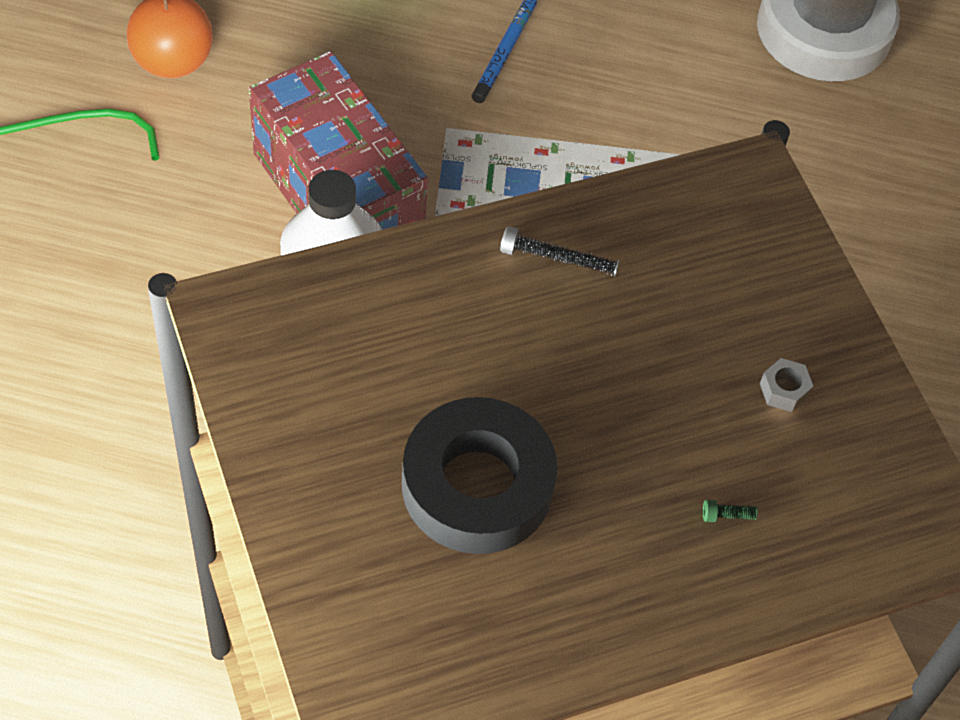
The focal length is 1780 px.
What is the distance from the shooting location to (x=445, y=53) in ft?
4.744

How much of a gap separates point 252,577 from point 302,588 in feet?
0.526

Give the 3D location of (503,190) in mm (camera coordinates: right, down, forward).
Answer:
(18, -131, 1377)

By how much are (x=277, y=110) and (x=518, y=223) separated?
0.514m

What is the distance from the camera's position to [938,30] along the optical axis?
1.493m

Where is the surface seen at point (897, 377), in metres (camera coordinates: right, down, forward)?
(0.187, 0.008, 0.799)

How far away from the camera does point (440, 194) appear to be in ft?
4.498

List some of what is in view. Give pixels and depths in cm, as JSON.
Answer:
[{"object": "bolt", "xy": [727, 511], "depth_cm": 75.0}]

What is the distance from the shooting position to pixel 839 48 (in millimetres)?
1429

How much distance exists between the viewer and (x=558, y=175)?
1.388 metres

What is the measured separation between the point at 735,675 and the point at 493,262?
23.8 centimetres

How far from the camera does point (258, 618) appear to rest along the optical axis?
34.28 inches

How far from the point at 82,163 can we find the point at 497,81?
0.334 m

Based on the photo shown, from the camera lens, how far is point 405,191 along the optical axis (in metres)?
1.276

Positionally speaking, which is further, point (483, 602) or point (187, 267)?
point (187, 267)

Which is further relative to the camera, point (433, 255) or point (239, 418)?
point (433, 255)

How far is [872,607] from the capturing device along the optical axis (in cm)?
73.9

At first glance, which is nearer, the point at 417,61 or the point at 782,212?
the point at 782,212
